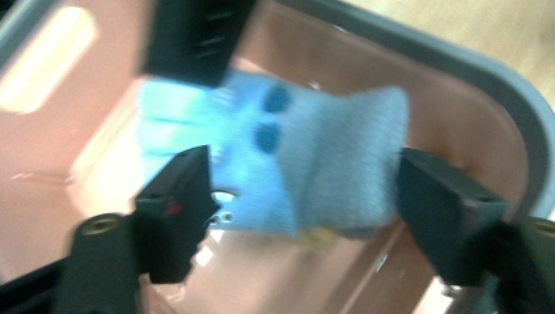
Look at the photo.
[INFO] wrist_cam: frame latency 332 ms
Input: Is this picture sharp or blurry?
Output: The picture is blurry, with soft edges throughout.
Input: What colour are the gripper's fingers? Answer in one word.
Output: Black
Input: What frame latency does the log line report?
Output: The log line reports a frame latency of 332 ms.
Input: distance from camera to point (542,162)?
Output: 8.7 centimeters from the camera.
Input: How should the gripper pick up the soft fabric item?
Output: Close the fingers gently around a bunched part of the fabric and lift it slowly clear of the sides.
